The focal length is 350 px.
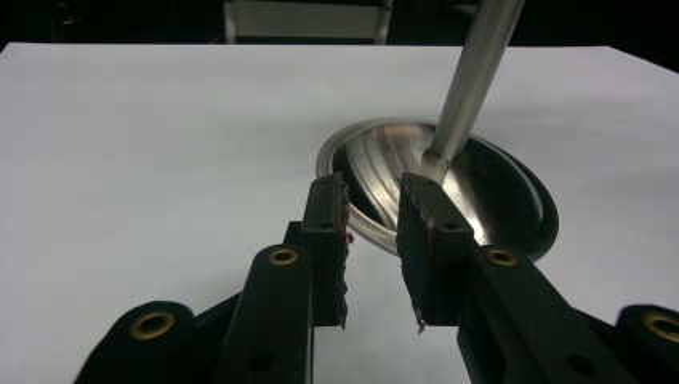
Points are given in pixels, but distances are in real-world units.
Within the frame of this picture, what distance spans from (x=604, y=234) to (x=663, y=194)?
3.53 inches

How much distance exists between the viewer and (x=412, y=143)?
0.787 ft

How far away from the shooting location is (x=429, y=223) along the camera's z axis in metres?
0.076

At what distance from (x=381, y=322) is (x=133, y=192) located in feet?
0.453

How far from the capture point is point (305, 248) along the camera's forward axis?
0.076 metres

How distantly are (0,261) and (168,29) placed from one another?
1.576 m

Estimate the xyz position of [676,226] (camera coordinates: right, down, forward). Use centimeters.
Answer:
(21.1, 2.1, 21.7)

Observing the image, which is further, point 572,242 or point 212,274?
point 572,242

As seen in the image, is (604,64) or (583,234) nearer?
(583,234)

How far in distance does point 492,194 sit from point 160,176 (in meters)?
0.190

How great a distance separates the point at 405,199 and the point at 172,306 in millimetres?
59

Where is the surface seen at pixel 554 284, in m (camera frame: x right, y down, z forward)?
(0.104, 0.044, 0.167)

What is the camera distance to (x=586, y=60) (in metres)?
0.510

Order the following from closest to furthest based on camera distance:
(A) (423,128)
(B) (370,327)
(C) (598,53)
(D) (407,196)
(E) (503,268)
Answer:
(E) (503,268), (D) (407,196), (B) (370,327), (A) (423,128), (C) (598,53)

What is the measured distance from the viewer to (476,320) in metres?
0.068

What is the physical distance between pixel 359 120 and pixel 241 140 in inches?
3.64

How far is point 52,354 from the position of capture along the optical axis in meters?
0.115

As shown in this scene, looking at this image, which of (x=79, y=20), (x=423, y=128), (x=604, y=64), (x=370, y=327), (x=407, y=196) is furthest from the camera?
(x=79, y=20)

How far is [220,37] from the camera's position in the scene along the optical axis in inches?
71.88

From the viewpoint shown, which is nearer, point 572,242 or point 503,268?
point 503,268

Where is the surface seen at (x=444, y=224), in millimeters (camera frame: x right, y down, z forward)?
(23, 7, 75)

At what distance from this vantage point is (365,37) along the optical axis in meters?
1.714

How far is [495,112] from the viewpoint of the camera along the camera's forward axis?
315 mm
